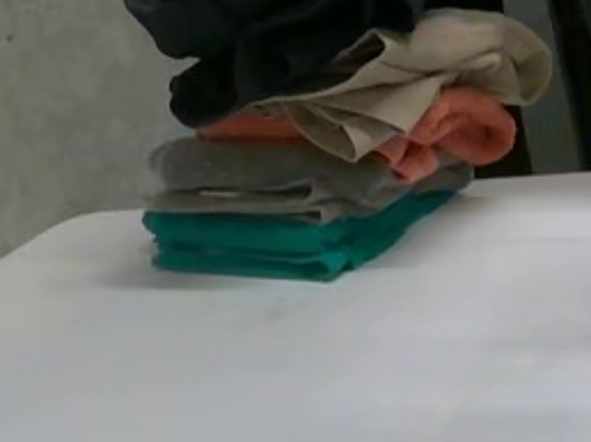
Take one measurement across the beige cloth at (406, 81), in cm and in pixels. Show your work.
Real size: about 6.4 cm
Edge pixels: (390, 32), (419, 121)
Size in pixels = sqrt((419 - 390)^2 + (121 - 32)^2) = 94 px
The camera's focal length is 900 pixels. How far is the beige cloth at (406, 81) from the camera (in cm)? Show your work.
Depth = focal length * real size / size in pixels = 900 * 6.4 / 94 = 61.3 cm
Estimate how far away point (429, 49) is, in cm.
60.7
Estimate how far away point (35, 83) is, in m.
0.992
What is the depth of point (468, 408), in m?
0.445
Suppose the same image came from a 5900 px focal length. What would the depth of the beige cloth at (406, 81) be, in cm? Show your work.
Depth = focal length * real size / size in pixels = 5900 * 6.4 / 94 = 401.7 cm
